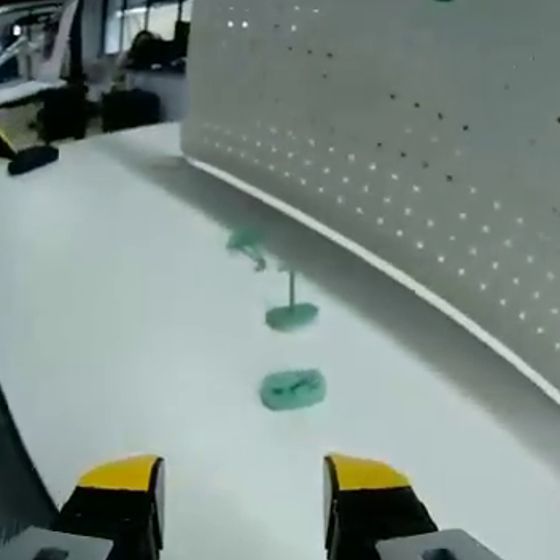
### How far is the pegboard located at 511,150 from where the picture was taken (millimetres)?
About 195 millimetres.

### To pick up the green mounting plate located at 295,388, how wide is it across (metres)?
About 0.027 metres.

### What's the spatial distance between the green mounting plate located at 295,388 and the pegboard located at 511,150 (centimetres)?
About 26.7 centimetres.

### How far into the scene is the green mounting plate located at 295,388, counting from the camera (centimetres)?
About 21.8 centimetres.

